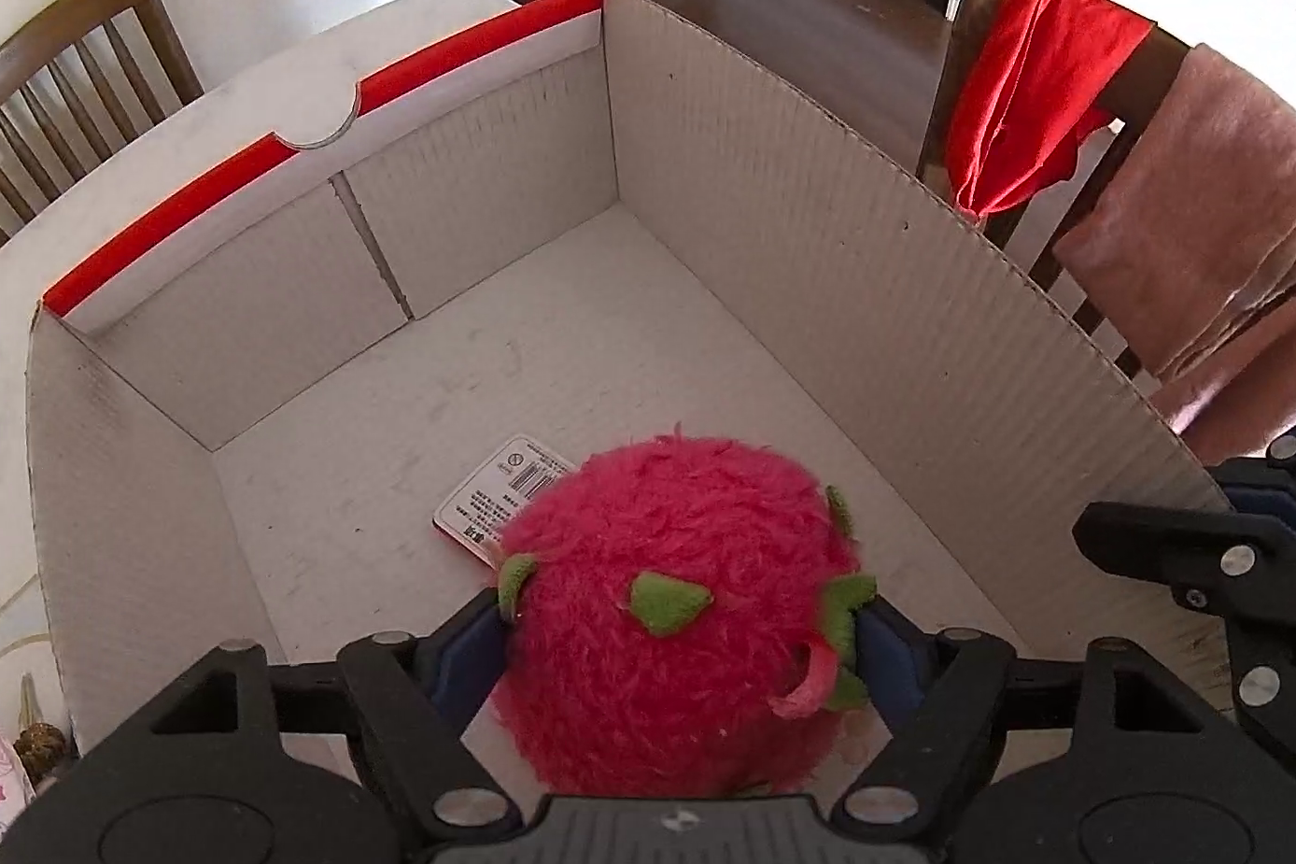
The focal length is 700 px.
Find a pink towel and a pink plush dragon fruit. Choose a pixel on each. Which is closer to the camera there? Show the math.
Pink towel: at (1227, 223), depth ≈ 33.7 cm
Pink plush dragon fruit: at (676, 616), depth ≈ 11.8 cm
Depths: 11.8 < 33.7
Closer to the camera: pink plush dragon fruit
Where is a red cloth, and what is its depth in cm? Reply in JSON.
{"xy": [1031, 92], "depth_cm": 40.2}
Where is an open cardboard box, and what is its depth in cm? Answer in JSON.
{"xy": [779, 186], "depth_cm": 18.6}
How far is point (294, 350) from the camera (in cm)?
23.5
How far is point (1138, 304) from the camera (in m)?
0.43
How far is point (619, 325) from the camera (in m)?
0.26
